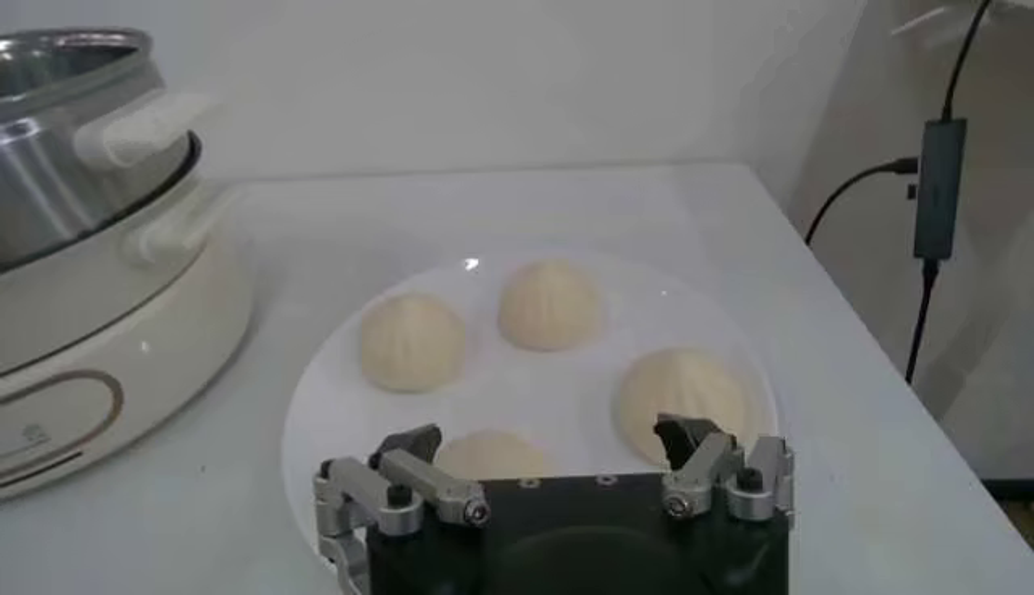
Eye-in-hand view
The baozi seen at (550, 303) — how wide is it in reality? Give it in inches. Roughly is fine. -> About 3 inches, judging by the image.
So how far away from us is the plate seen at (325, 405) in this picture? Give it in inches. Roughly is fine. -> Roughly 14 inches.
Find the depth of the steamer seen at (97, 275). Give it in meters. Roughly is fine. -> Somewhere near 0.32 meters.
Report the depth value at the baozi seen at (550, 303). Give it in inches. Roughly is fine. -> 17 inches, roughly.
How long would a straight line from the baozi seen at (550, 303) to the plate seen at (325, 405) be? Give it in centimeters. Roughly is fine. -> That's roughly 18 centimeters.
